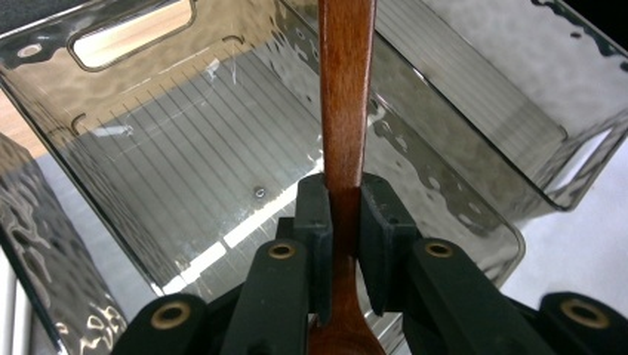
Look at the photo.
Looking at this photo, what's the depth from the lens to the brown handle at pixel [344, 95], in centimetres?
roughly 8.1 cm
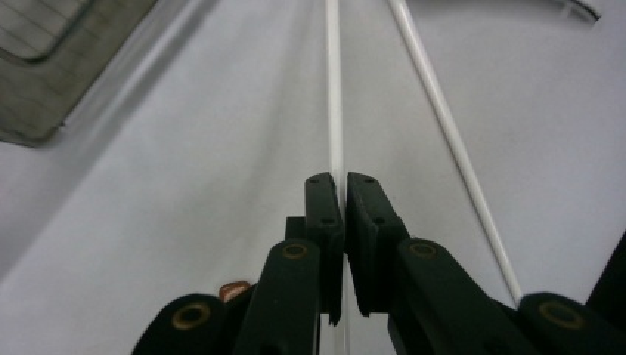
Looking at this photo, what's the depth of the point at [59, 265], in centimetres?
roughly 14.6 cm
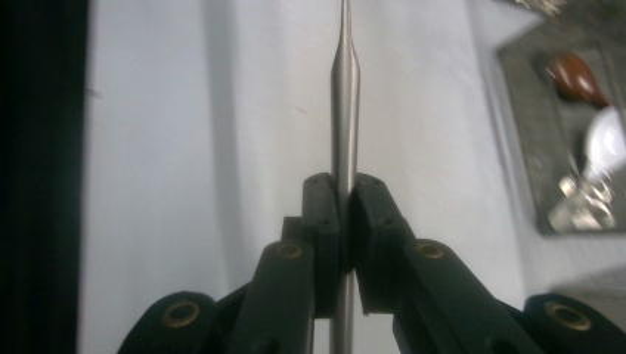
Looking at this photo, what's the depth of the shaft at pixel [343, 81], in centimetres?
roughly 9.0 cm
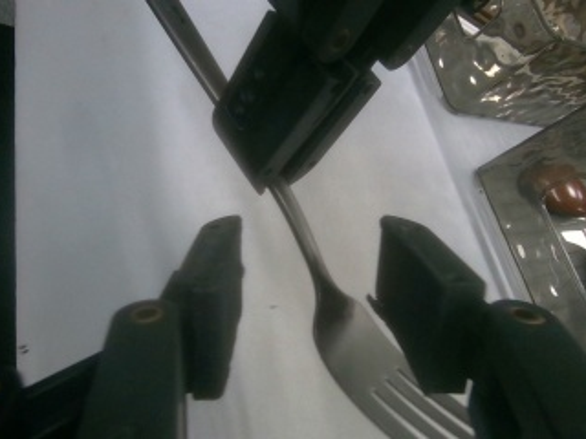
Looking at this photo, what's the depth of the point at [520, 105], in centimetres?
roughly 29.8 cm
